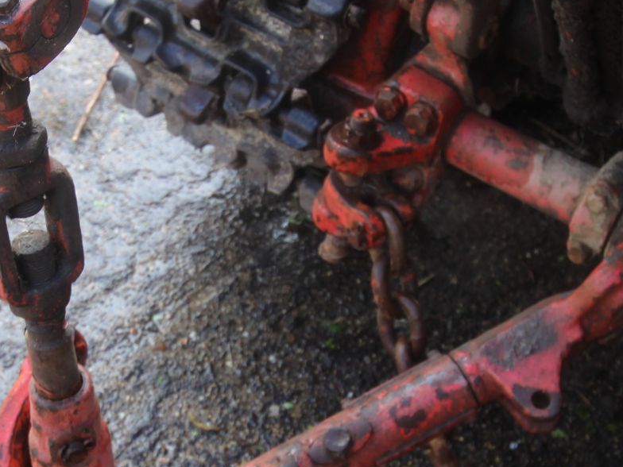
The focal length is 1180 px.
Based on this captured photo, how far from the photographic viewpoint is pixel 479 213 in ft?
10.4

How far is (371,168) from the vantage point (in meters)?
2.38

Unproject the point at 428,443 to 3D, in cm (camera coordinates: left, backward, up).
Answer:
(-22, -219, -39)

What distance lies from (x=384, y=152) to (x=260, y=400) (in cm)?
75

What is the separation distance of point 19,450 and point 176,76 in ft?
3.51

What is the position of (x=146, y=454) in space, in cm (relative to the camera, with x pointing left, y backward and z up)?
(38, -269, -51)

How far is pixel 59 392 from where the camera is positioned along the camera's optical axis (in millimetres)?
1796

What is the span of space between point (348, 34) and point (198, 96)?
1.20 feet

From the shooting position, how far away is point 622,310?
214 centimetres

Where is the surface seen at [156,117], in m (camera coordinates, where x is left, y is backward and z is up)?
(0.47, -3.54, 0.35)

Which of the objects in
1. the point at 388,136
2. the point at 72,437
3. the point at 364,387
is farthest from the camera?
the point at 364,387

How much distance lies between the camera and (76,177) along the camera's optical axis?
10.9 feet

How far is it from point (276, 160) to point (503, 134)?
544mm

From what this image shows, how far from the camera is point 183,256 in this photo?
3.13 m

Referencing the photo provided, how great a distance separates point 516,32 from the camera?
243 cm

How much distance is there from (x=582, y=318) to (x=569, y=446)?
0.70 metres

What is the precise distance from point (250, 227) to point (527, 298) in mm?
748

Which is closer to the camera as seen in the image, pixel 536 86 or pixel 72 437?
pixel 72 437

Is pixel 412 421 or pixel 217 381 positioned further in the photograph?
pixel 217 381

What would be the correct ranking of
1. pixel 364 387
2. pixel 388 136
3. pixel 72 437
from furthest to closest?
pixel 364 387, pixel 388 136, pixel 72 437

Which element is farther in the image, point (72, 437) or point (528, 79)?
point (528, 79)

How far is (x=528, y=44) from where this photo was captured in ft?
7.99

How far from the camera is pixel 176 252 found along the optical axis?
3.14 m
